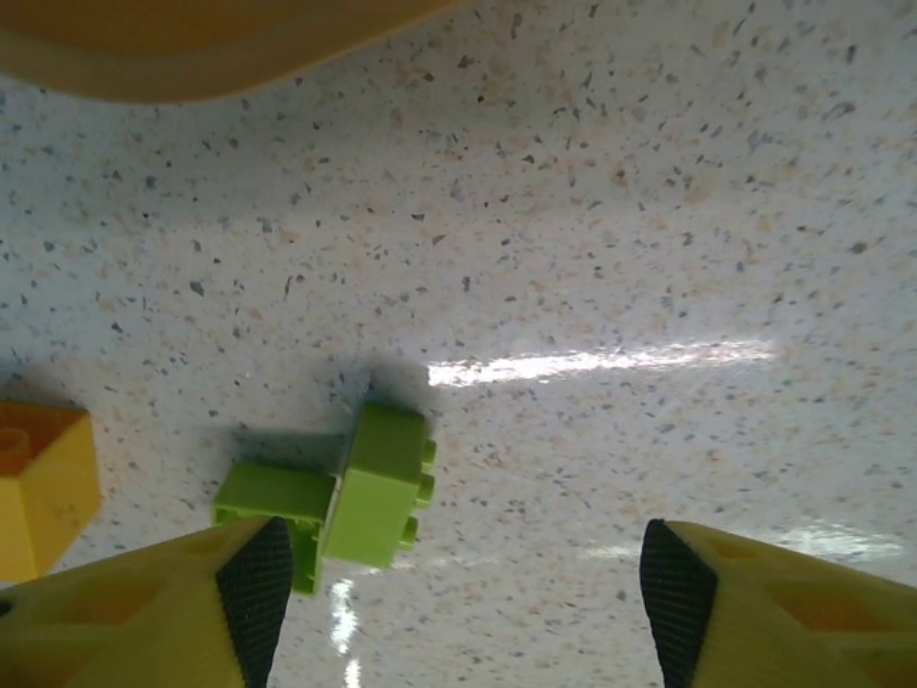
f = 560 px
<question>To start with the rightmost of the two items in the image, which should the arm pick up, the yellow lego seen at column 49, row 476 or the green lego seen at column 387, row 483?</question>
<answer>the green lego</answer>
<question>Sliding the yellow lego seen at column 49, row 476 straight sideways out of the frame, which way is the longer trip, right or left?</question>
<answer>right</answer>
